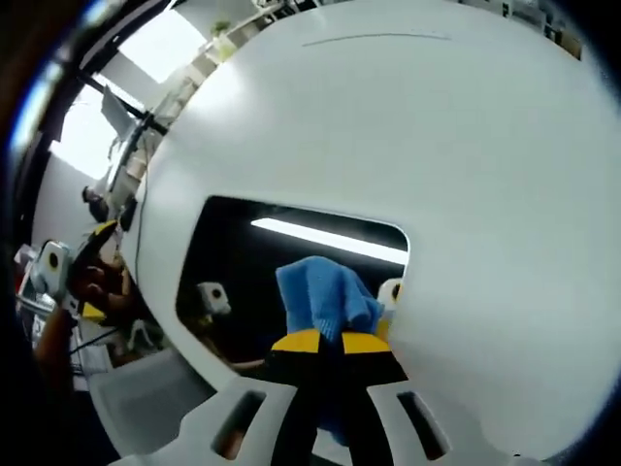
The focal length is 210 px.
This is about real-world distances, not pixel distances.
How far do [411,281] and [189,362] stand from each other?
10.21 inches

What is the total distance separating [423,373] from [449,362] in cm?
1.9

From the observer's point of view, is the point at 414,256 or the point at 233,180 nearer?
the point at 414,256

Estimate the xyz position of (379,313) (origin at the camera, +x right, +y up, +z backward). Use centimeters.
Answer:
(3.3, -4.3, -10.8)

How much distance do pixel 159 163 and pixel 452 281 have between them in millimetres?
616

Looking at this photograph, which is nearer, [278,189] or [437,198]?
[437,198]

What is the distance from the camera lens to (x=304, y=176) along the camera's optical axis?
0.581ft

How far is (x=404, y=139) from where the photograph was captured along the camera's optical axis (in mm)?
150

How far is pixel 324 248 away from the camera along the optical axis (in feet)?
0.48

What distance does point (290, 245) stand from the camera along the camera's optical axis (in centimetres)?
15.8

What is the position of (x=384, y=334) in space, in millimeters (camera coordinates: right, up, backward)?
(40, -62, -116)

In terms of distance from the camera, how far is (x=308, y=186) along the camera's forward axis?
17.2 cm

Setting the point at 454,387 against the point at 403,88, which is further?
the point at 403,88

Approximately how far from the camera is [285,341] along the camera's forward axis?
8.8 centimetres

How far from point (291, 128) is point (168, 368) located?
0.34 metres

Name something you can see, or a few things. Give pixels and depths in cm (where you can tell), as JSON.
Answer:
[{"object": "mirror", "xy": [254, 267]}, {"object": "cloth", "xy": [323, 296], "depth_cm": 10.7}, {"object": "white table", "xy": [437, 136], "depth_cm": 13.9}]

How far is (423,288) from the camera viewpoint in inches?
4.65

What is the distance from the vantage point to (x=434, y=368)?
0.10 meters
